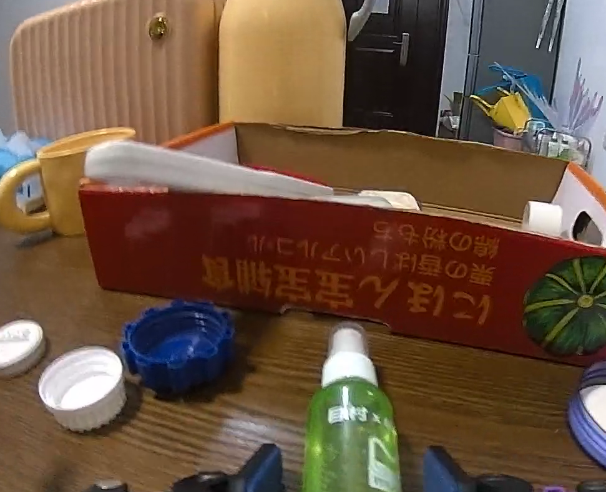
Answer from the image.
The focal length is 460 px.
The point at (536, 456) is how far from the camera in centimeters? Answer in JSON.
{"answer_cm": 15.8}

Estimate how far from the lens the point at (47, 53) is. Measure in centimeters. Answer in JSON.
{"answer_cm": 49.8}

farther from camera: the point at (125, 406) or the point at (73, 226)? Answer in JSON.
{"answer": "point at (73, 226)"}

